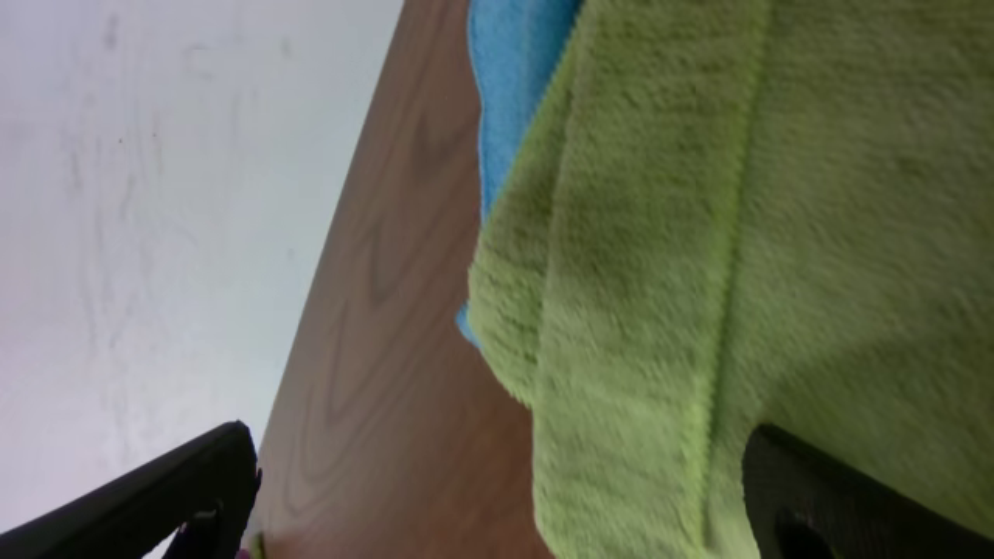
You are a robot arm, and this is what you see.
### The gripper must shift which way to line up with the green cloth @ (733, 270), left or right? Tell me briefly.
Right.

### If the hand keeps moving straight where it points, how far until the fingertips are level with the green cloth? Measure in mm. Tell me briefly.
Something like 17 mm.

